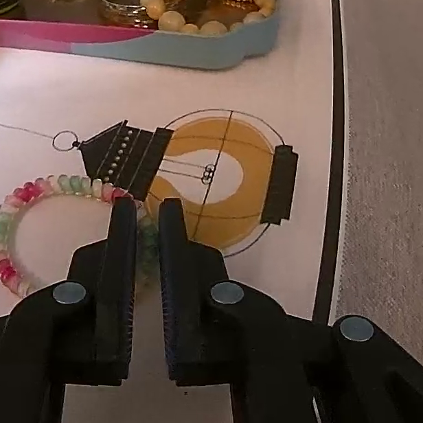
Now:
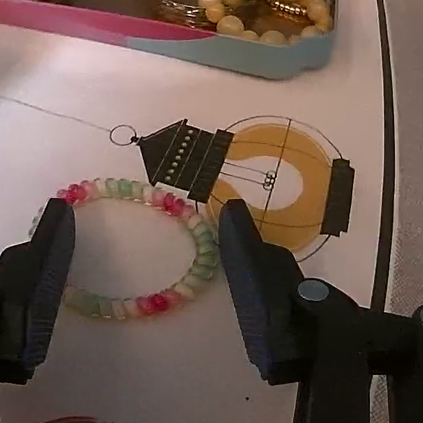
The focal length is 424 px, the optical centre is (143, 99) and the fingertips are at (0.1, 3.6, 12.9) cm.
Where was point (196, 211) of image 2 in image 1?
[139, 206]
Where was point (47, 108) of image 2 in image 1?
out of view
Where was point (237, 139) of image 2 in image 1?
[176, 135]
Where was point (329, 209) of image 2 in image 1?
[270, 198]
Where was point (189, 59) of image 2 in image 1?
[131, 59]
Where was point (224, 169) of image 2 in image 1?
[162, 166]
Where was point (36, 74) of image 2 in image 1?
out of view
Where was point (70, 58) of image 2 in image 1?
[19, 69]
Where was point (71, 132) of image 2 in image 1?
[18, 142]
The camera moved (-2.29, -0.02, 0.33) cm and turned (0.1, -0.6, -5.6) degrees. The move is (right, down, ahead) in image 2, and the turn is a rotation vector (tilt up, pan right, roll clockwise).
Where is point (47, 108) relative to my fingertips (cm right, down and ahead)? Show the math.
Same point in image 1: out of view, so can't triangulate
Depth by eye ≈ 17.3 cm
Right of the camera = (x − centre x) × depth ÷ focal length = (47 − 143) × 17.3 ÷ 424 = -3.9 cm
Down from the camera = (y − centre y) × depth ÷ focal length = (108 − 99) × 17.3 ÷ 424 = 0.4 cm
From the fingertips = (right, down, depth) − fingertips = (-3.9, 0.4, 17.3) − (0.1, 3.6, 12.9) = (-4.0, -3.2, 4.4) cm
Is that point where the fingertips would close? no
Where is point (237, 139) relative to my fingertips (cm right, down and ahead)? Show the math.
Same point in image 1: (176, 135)
Lens distortion: small
With the camera's turn undone = (176, 135) rotated by (-0.1, 0.6, 5.6) degrees = (177, 139)
Disparity in x = 177 − 237 = -60 px
Pixels from centre = 177 − 143 = 34 px
Depth = (focal length × move right − pixels from centre × move ahead) ÷ disparity = (424 × (-2.29) − 34 × 0.33) ÷ (-60) = (-970.96 − 11.22) ÷ (-60) = -982.18 ÷ (-60) = 16.4 cm
Right of the camera = (x − centre x) × depth ÷ focal length = (237 − 143) × 16.4 ÷ 424 = 3.6 cm
Down from the camera = (y − centre y) × depth ÷ focal length = (139 − 99) × 16.4 ÷ 424 = 1.5 cm
From the fingertips = (right, down, depth) − fingertips = (3.6, 1.5, 16.4) − (0.1, 3.6, 12.9) = (3.5, -2.1, 3.5) cm
Is that point where the fingertips would close? no
